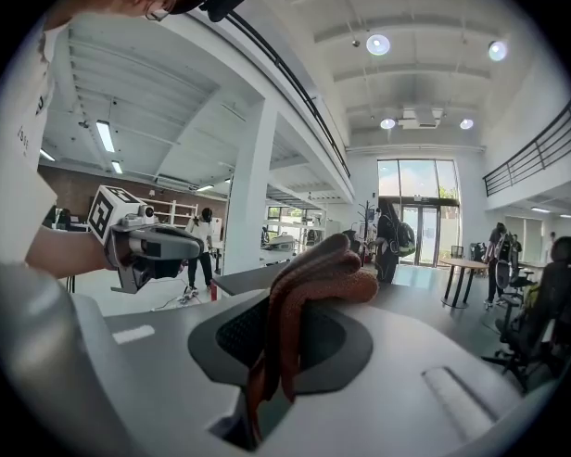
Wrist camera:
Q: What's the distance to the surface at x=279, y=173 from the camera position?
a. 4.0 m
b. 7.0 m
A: a.
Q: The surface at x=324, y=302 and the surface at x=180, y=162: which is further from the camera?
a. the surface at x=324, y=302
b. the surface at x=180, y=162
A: b.
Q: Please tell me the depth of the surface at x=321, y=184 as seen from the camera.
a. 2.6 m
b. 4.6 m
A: b.
